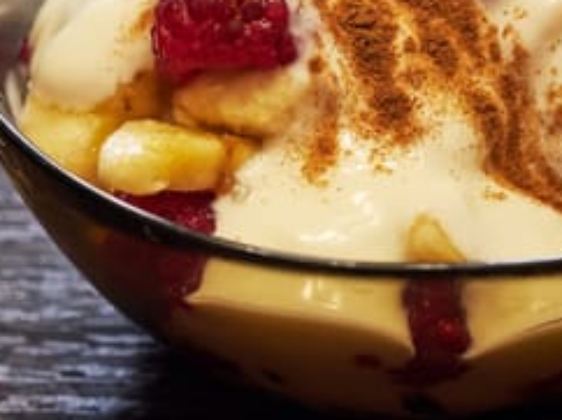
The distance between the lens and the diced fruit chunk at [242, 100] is 31.3 centimetres.
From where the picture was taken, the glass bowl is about 27.4 centimetres away.
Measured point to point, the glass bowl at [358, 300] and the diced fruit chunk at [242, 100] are 4.8 centimetres apart.
